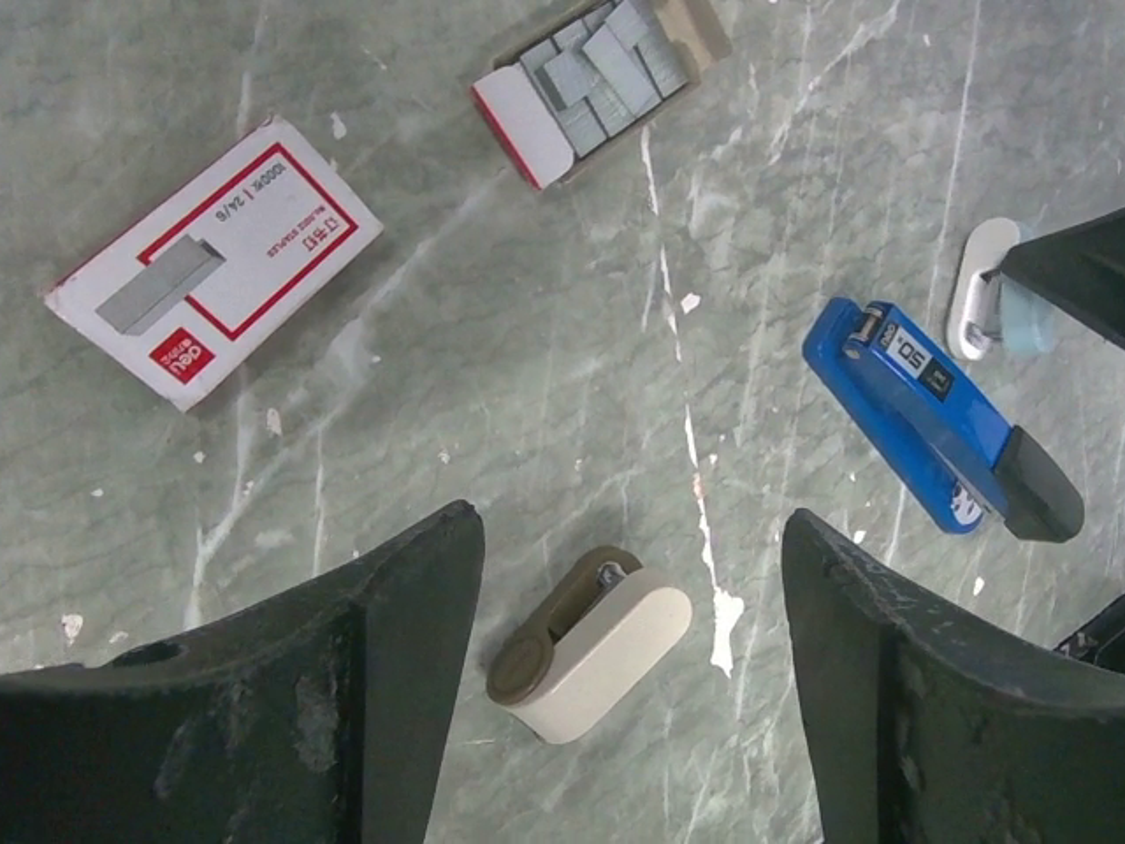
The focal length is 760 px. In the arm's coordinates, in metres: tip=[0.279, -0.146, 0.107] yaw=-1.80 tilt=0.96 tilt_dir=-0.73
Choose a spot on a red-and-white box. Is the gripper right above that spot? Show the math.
Red-and-white box: at (217, 264)
Going straight down, the gripper lands at: (450, 456)
Error right in the image ~ -0.062 m
Error up in the image ~ 0.052 m
Image right, in the arm's axes = (cos(yaw), sin(yaw)) = (cos(-1.80), sin(-1.80)) = (-0.227, -0.974)
Image up, in the arm's axes = (-sin(yaw), cos(yaw)) = (0.974, -0.227)
Move = error right * image right + error up * image up = -0.062 * (-0.227, -0.974) + 0.052 * (0.974, -0.227) = (0.065, 0.049) m
Target = tip + move = (0.279, -0.146) + (0.065, 0.049) = (0.344, -0.097) m
Length of the move = sqrt(0.065**2 + 0.049**2) = 0.081 m
Lined up (within 0.02 m)? 0.081 >= 0.02, so no
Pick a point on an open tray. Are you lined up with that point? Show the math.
Open tray: at (524, 123)
Going straight down, the gripper lands at: (450, 456)
Error right in the image ~ 0.016 m
Error up in the image ~ 0.099 m
Image right, in the arm's axes = (cos(yaw), sin(yaw)) = (cos(-1.80), sin(-1.80)) = (-0.227, -0.974)
Image up, in the arm's axes = (-sin(yaw), cos(yaw)) = (0.974, -0.227)
Move = error right * image right + error up * image up = 0.016 * (-0.227, -0.974) + 0.099 * (0.974, -0.227) = (0.093, -0.038) m
Target = tip + move = (0.279, -0.146) + (0.093, -0.038) = (0.372, -0.184) m
Length of the move = sqrt(0.093**2 + (-0.038)**2) = 0.100 m
Lined up (within 0.02 m)? 0.100 >= 0.02, so no
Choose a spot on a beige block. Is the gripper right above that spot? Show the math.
Beige block: at (595, 642)
Going straight down, the gripper lands at: (450, 456)
Error right in the image ~ 0.032 m
Error up in the image ~ -0.055 m
Image right, in the arm's axes = (cos(yaw), sin(yaw)) = (cos(-1.80), sin(-1.80)) = (-0.227, -0.974)
Image up, in the arm's axes = (-sin(yaw), cos(yaw)) = (0.974, -0.227)
Move = error right * image right + error up * image up = 0.032 * (-0.227, -0.974) + (-0.055) * (0.974, -0.227) = (-0.061, -0.019) m
Target = tip + move = (0.279, -0.146) + (-0.061, -0.019) = (0.218, -0.165) m
Length of the move = sqrt((-0.061)**2 + (-0.019)**2) = 0.064 m
Lined up (within 0.02 m)? 0.064 >= 0.02, so no
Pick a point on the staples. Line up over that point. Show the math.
Staples: at (612, 62)
Going straight down, the gripper lands at: (450, 456)
Error right in the image ~ 0.049 m
Error up in the image ~ 0.125 m
Image right, in the arm's axes = (cos(yaw), sin(yaw)) = (cos(-1.80), sin(-1.80)) = (-0.227, -0.974)
Image up, in the arm's axes = (-sin(yaw), cos(yaw)) = (0.974, -0.227)
Move = error right * image right + error up * image up = 0.049 * (-0.227, -0.974) + 0.125 * (0.974, -0.227) = (0.111, -0.076) m
Target = tip + move = (0.279, -0.146) + (0.111, -0.076) = (0.390, -0.222) m
Length of the move = sqrt(0.111**2 + (-0.076)**2) = 0.135 m
Lined up already (within 0.02 m)? 0.135 >= 0.02, so no
